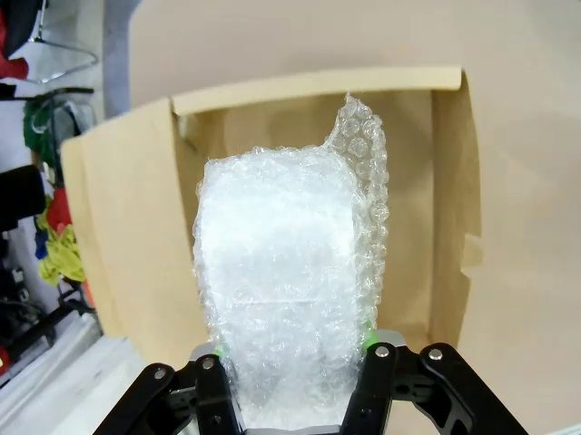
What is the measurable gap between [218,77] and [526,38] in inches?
11.30

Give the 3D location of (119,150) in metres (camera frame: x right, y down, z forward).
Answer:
(-0.140, -0.058, 0.238)

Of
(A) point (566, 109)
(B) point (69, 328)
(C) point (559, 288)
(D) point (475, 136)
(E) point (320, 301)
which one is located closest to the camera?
(E) point (320, 301)

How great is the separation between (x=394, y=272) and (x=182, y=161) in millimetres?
204

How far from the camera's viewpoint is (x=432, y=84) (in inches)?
6.31

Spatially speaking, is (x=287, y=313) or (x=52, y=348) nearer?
(x=287, y=313)

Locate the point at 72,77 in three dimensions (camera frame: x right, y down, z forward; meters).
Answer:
(-1.076, -0.710, 1.243)

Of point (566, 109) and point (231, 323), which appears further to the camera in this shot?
point (566, 109)

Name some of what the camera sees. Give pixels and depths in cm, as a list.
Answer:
- held clock (277, 271): 9.5 cm
- wrapped clock (277, 299): 9.8 cm
- cardboard box (127, 236): 25.4 cm

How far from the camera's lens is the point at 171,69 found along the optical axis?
0.279 meters

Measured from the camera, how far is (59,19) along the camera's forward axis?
1202 mm

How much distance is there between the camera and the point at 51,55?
1250 millimetres

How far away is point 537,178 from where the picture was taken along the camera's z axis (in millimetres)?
241

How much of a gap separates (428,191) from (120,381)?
1495 millimetres

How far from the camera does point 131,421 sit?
0.075m

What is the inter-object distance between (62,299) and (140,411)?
186.7 centimetres

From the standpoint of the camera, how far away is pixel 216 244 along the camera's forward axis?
9.8 centimetres

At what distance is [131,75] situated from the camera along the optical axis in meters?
0.287
